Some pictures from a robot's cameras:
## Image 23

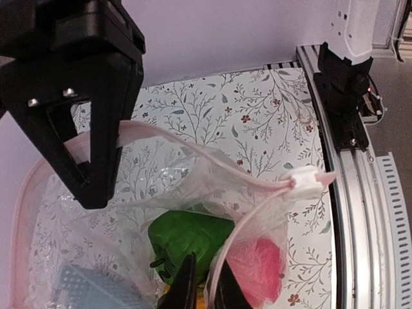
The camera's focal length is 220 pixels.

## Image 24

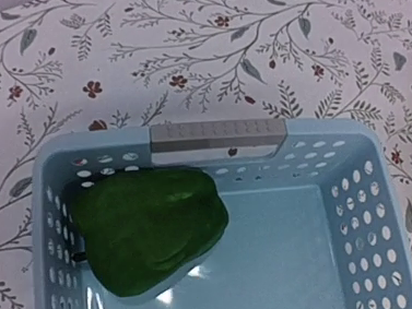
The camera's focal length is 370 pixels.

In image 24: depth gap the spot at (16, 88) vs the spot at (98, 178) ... 3.0 in
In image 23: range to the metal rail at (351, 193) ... 11.9 in
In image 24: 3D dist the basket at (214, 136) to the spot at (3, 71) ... 8.8 in
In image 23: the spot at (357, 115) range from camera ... 13.8 in
